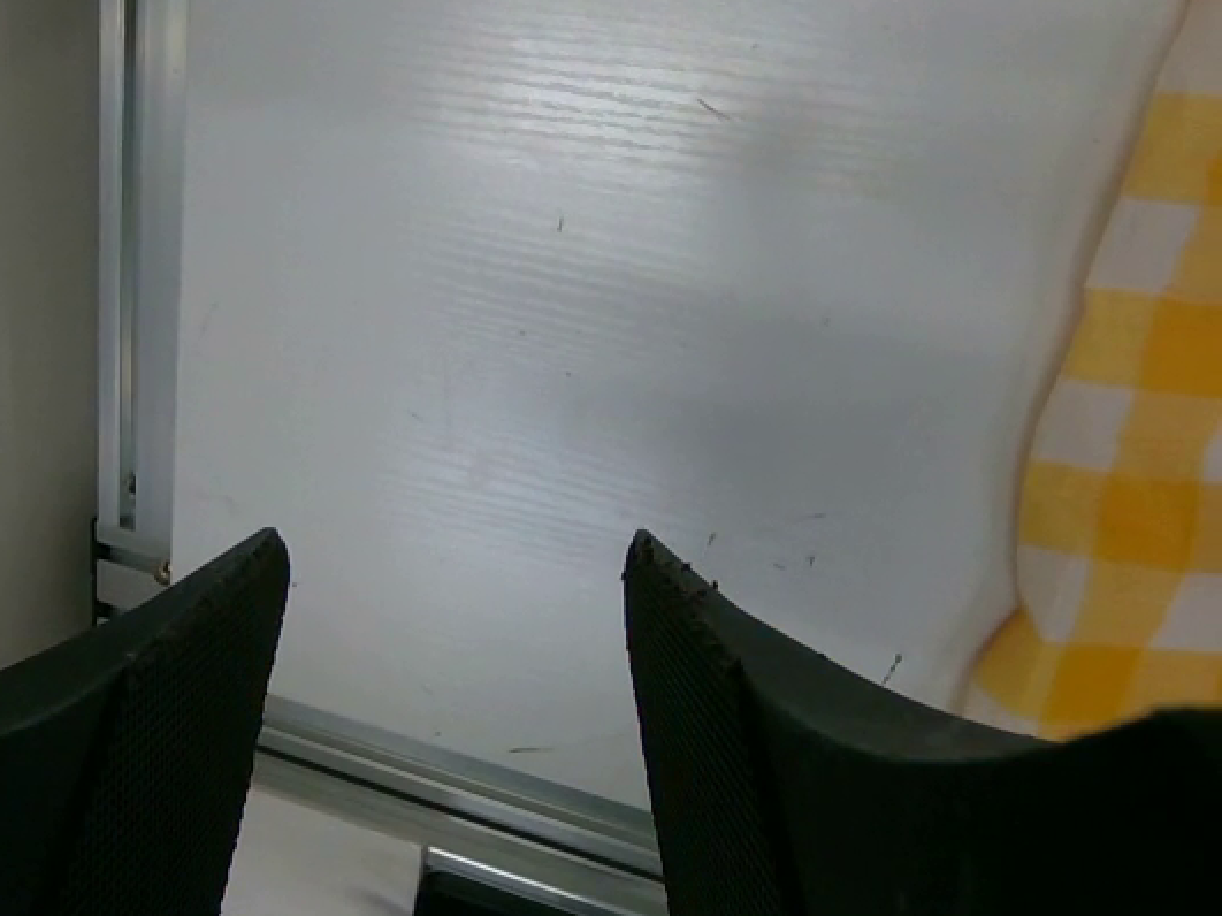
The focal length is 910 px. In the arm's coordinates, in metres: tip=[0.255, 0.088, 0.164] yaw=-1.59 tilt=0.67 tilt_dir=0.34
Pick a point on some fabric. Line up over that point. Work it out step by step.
Fabric: at (1112, 636)
Where the gripper would land: (595, 378)
Gap right in the picture ≈ 0.153 m
Gap up in the picture ≈ -0.061 m
Picture right, in the arm's axes = (cos(yaw), sin(yaw)) = (cos(-1.59), sin(-1.59)) = (-0.019, -1.000)
Picture up, in the arm's axes = (-sin(yaw), cos(yaw)) = (1.000, -0.019)
Move = gap right × picture right + gap up × picture up = 0.153 × (-0.019, -1.000) + (-0.061) × (1.000, -0.019) = (-0.064, -0.152) m
Target = tip + move = (0.255, 0.088) + (-0.064, -0.152) = (0.191, -0.064) m
Distance to move = √((-0.064)² + (-0.152)²) = 0.165 m
Lined up before moving (within 0.02 m)? 0.165 ≥ 0.02, so no
